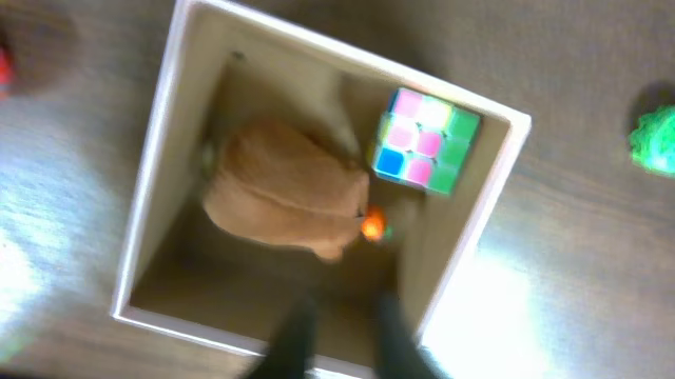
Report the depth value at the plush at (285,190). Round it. Approx. 21 centimeters
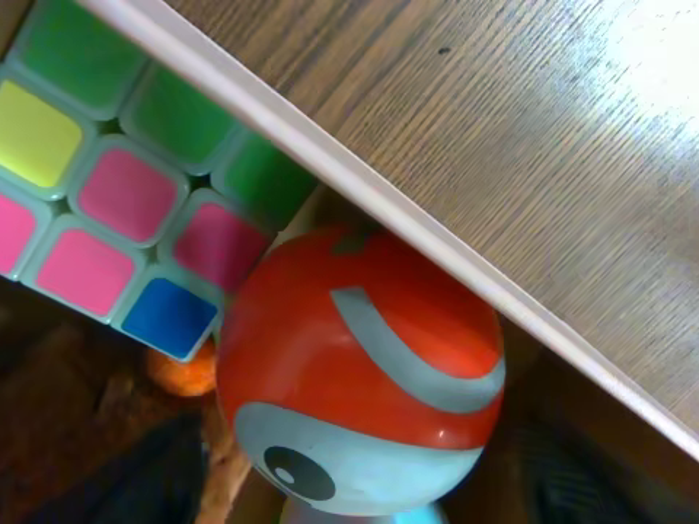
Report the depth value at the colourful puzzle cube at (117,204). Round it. Approx. 9 centimeters
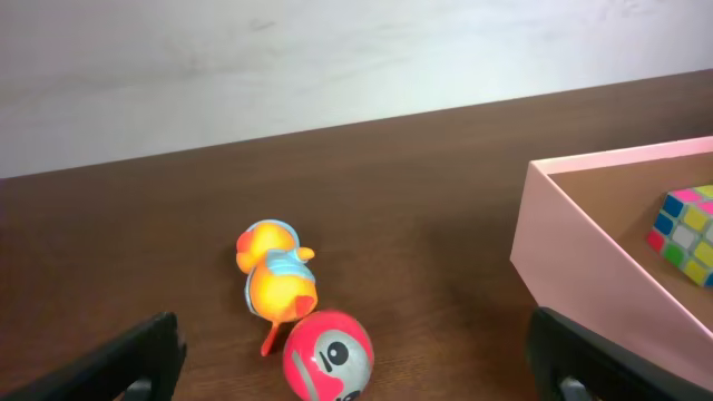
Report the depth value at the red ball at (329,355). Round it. Approx. 21 centimeters
